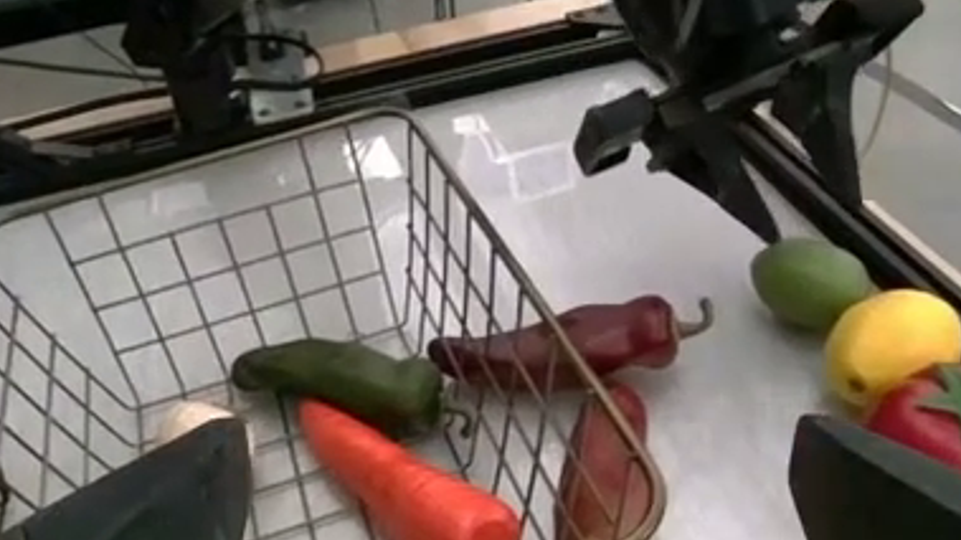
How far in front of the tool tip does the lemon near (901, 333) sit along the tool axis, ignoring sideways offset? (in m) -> The fingertips would draw level with the lemon near (901, 333) after a forward move of 0.242 m.
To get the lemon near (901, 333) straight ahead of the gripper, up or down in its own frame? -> In the gripper frame, pointing straight at the lemon near (901, 333) requires the gripper to move down.
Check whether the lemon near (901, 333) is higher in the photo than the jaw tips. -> Yes.
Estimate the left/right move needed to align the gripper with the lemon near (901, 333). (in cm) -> The lateral offset of the lemon near (901, 333) from the gripper fingertips is 19.0 cm right.
